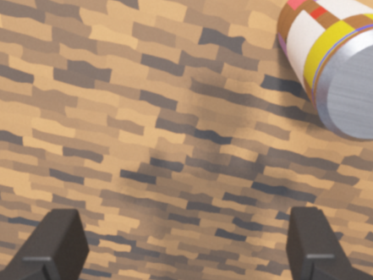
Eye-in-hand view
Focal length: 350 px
Prompt: Which sits further from the lens, the surface at 140,171 or the can at pixel 357,64? Answer in a sentence.
Response: The surface at 140,171 is the farther one.

Prompt: In this picture, how far from the camera is the surface at 239,79? Round it. Tell me briefly.
Response: Roughly 11 in from the viewpoint.

Prompt: What distance is the surface at 243,148 from the camera at? Round it. Answer in a sentence.
Response: The surface at 243,148 sits about 13 in away.

Prompt: What distance separates the can at pixel 357,64 from the surface at 133,93? Round it. Answer in a sentence.
Response: It comes to 8 in.

Prompt: Does the surface at 133,93 appear deeper in the image than the surface at 243,210?
Response: No.

Prompt: Find out if the surface at 41,107 is farther than 30 in from the camera
Response: No.

Prompt: Tell me the distance from the viewpoint to the surface at 172,62. Round it. Tell me briefly.
Response: Estimated at 11 in.

